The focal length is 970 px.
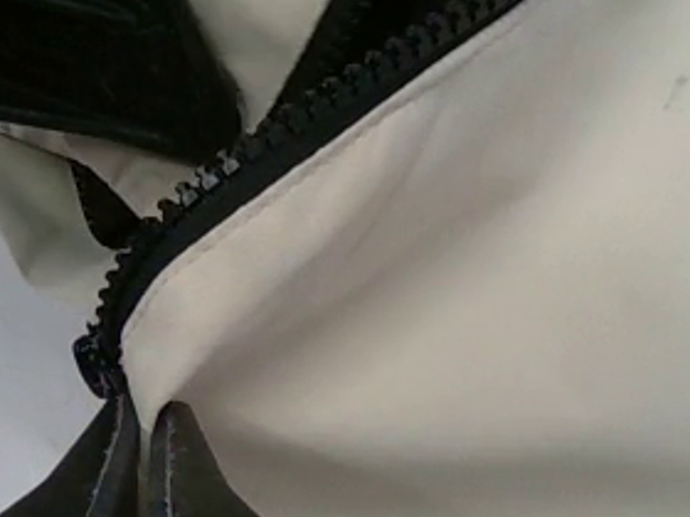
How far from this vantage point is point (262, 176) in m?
0.139

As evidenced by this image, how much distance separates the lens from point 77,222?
266 mm

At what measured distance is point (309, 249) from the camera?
5.69 inches

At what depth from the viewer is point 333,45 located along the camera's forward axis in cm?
17.9

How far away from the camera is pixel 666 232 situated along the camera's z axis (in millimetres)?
237

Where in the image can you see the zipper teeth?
(385, 48)

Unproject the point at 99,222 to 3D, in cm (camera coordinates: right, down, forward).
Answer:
(-6.6, -1.0, 25.5)

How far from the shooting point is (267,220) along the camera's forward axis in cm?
13.9

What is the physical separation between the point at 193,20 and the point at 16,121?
0.125 feet

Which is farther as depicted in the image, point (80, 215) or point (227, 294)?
point (80, 215)

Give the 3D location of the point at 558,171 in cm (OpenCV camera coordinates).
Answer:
(4.9, -2.0, 24.1)

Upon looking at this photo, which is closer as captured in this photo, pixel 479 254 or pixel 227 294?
pixel 227 294

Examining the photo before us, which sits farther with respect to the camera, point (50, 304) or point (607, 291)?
point (50, 304)

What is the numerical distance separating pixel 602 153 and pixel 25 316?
0.574ft

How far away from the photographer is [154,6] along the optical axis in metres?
0.176

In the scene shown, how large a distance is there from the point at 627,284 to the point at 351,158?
0.109 metres

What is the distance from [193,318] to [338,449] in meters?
0.091

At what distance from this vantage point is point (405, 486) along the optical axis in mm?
220
